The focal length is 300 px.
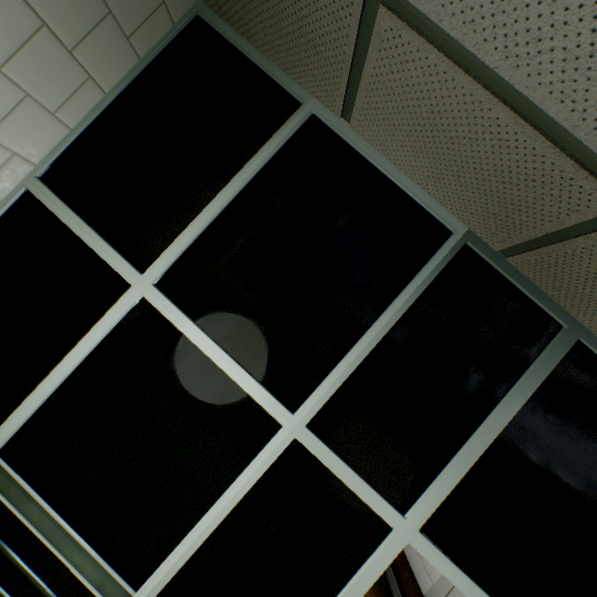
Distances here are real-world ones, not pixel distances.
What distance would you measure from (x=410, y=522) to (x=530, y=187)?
4.85 ft

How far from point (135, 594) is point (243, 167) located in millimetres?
2063

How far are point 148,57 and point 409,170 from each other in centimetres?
144

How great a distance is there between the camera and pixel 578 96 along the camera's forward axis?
74 cm

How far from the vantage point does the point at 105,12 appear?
4.18 feet

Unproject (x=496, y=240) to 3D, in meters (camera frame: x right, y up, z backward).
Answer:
(0.91, 0.27, -1.38)

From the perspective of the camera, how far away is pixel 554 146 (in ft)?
2.88

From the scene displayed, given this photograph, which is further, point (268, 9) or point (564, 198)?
point (268, 9)

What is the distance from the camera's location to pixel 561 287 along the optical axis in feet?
4.34

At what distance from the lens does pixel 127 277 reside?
145cm

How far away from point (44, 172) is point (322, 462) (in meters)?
1.99

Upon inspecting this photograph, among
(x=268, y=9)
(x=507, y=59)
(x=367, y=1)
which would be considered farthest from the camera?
(x=268, y=9)

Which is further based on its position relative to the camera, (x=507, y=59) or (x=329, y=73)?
(x=329, y=73)

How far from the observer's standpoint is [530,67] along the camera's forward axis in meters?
0.77

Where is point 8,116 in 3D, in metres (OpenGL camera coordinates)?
(-1.23, 0.77, -1.26)

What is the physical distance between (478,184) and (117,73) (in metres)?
1.78

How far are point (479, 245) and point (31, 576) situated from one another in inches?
103

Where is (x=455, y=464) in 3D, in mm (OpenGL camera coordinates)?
(728, -766, -1382)

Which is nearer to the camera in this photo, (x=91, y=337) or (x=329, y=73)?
(x=329, y=73)

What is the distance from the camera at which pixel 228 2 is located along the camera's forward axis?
1.40 m

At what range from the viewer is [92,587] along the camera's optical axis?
138 centimetres

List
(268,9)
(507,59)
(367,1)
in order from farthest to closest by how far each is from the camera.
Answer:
(268,9) → (367,1) → (507,59)

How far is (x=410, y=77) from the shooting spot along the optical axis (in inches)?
40.6
